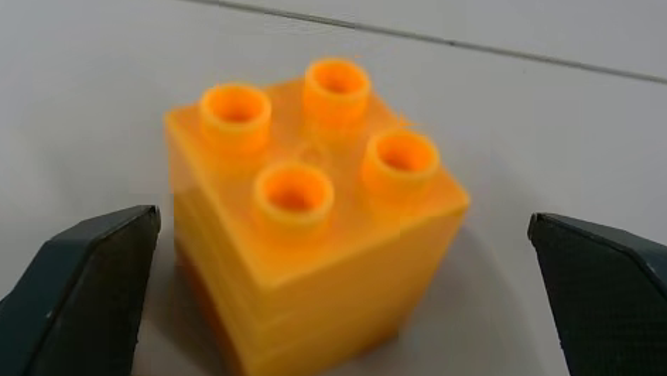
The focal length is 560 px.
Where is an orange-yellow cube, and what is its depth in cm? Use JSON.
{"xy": [313, 222], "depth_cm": 7.5}
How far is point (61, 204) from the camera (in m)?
0.115
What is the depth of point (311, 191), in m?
0.081
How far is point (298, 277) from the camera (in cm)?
7.5
